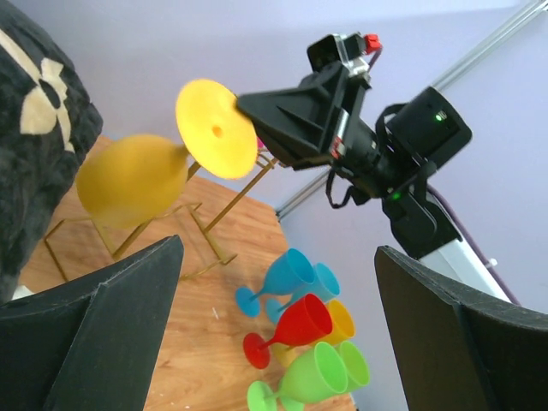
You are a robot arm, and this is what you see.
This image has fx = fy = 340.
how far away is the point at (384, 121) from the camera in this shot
Approximately 36.1 cm.
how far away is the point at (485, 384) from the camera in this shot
Approximately 6.9 cm.
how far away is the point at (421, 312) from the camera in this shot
Approximately 10.0 cm.
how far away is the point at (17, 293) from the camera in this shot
Approximately 41.0 cm.
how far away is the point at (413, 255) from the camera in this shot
Approximately 36.7 cm.
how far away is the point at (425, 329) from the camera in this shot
Approximately 9.7 cm.
